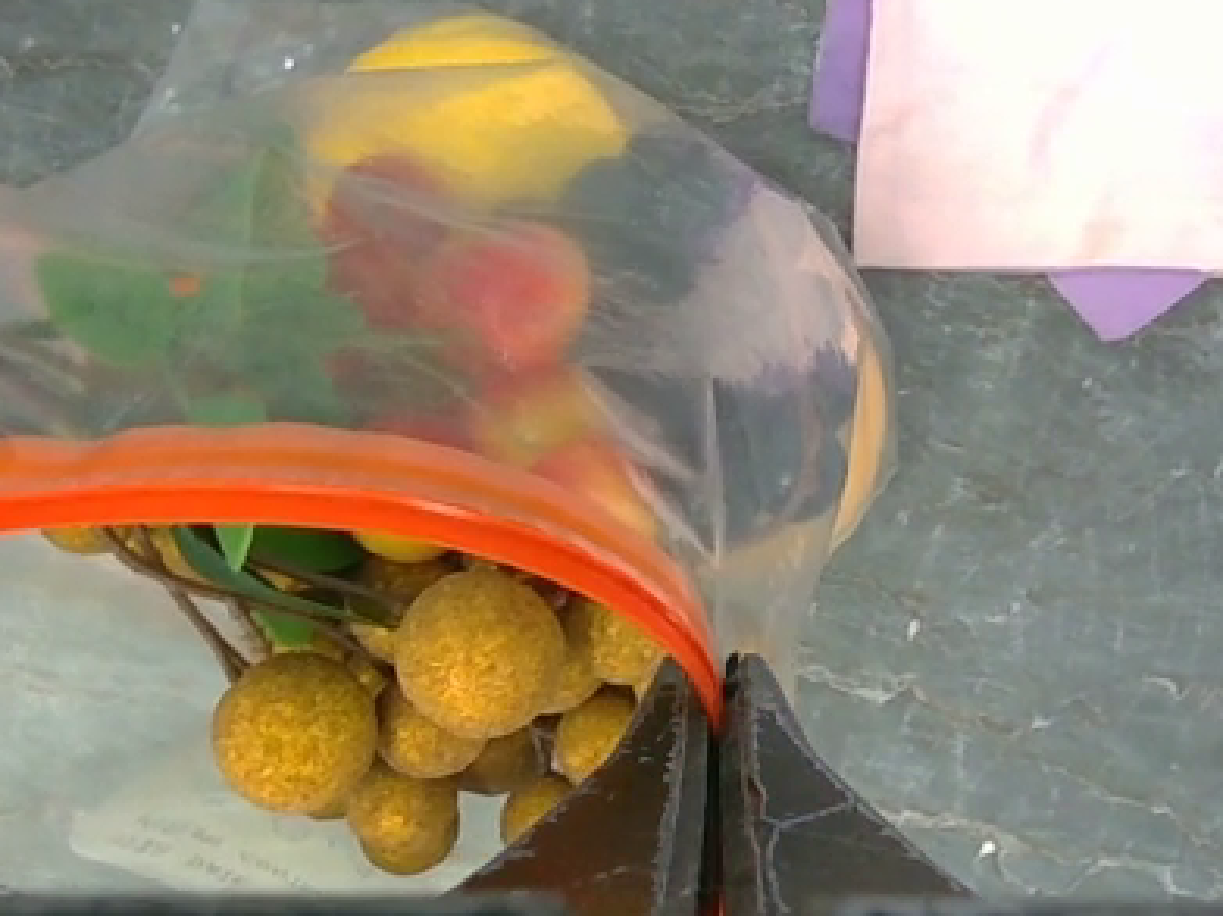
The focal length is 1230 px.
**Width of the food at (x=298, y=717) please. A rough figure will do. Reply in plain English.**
Edge to edge, the food at (x=298, y=717) spans 3 centimetres.

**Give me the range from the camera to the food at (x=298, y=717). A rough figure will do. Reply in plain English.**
Relative to the camera, the food at (x=298, y=717) sits at a depth of 20 centimetres.

